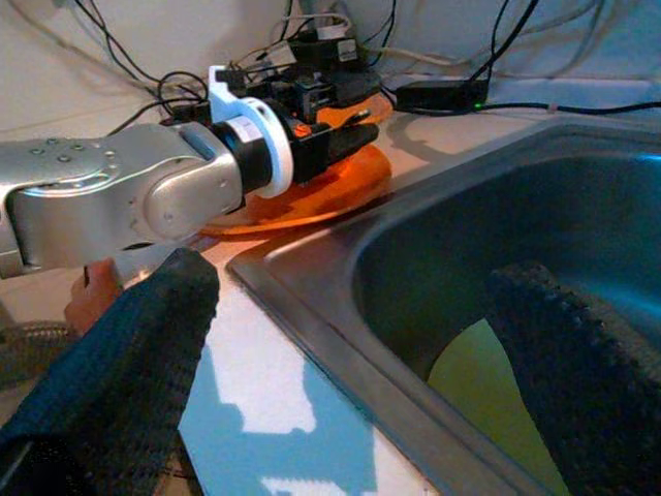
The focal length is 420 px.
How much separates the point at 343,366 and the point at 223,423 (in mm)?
63

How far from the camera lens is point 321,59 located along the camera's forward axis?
0.726 m

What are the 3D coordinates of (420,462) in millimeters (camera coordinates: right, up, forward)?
(33, -85, 157)

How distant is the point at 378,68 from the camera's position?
0.786 meters

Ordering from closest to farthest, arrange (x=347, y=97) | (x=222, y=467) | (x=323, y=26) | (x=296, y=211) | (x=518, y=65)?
(x=222, y=467)
(x=347, y=97)
(x=296, y=211)
(x=518, y=65)
(x=323, y=26)

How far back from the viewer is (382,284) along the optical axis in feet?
1.118

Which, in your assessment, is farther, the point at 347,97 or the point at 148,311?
the point at 347,97

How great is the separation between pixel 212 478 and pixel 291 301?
0.380ft

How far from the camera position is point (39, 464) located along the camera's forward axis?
51mm

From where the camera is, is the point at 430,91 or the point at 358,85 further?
the point at 430,91

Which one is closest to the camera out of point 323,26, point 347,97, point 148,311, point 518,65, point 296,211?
point 148,311

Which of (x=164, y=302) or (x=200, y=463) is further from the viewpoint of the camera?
(x=200, y=463)

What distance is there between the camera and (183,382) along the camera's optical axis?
80mm

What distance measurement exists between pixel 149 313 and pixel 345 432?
13.2cm

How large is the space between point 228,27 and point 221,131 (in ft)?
2.247

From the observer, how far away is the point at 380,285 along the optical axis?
0.338 metres

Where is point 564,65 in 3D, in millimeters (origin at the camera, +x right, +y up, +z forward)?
(287, 217, 515)

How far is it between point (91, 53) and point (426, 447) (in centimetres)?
83.8

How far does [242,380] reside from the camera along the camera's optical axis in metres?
0.215

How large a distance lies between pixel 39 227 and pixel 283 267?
15.1cm

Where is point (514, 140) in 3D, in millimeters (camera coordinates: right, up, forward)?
(207, 114, 472)

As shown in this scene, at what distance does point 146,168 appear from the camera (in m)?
0.216

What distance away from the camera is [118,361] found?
2.42 inches
